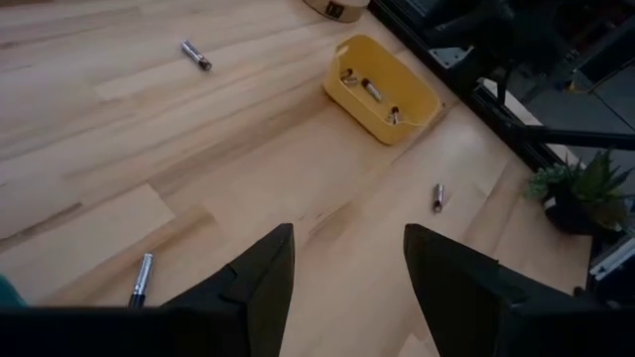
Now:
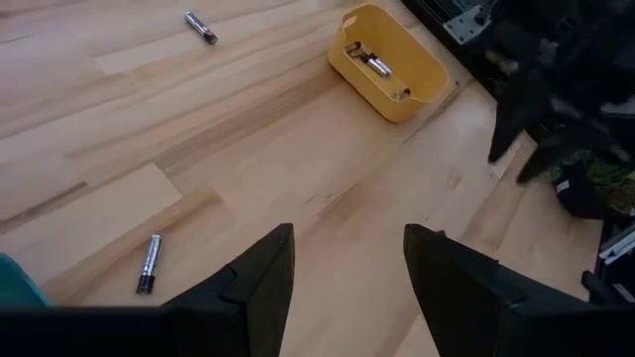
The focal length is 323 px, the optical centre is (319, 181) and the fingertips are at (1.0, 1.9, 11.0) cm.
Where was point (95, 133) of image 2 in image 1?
[92, 155]
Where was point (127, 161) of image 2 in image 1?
[122, 182]
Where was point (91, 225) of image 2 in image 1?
[85, 244]
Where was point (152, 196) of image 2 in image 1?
[145, 216]
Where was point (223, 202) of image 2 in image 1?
[216, 221]
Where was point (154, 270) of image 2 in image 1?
[145, 289]
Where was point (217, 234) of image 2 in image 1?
[209, 252]
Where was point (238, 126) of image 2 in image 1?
[232, 147]
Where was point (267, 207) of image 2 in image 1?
[259, 225]
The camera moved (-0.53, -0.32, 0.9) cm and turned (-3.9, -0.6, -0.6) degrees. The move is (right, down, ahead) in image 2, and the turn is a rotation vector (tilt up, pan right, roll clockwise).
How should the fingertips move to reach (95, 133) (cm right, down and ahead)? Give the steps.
Match in image 1: (92, 155)
Lens distortion: small
Without the rotation = (92, 155) rotated by (3.9, 0.6, 0.6) degrees = (96, 131)
Shift in y = 131 - 133 = -2 px, too small to triangulate
Depth by eye ~ 27.1 cm
Right of the camera ~ -19.1 cm
Down from the camera ~ -4.1 cm
Offset = (right, down, depth) - fingertips = (-19.1, -4.1, 27.1) - (1.0, 1.9, 11.0) = (-20.1, -6.0, 16.1) cm
Is that point where the fingertips would close? no
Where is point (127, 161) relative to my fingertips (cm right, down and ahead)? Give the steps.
Match in image 1: (122, 182)
Lens distortion: small
Without the rotation = (122, 182) rotated by (3.9, 0.6, 0.6) degrees = (126, 158)
Shift in y = 158 - 161 = -3 px, too small to triangulate
Depth by eye ~ 27.2 cm
Right of the camera ~ -16.4 cm
Down from the camera ~ -1.7 cm
Offset = (right, down, depth) - fingertips = (-16.4, -1.7, 27.2) - (1.0, 1.9, 11.0) = (-17.4, -3.6, 16.2) cm
Is that point where the fingertips would close? no
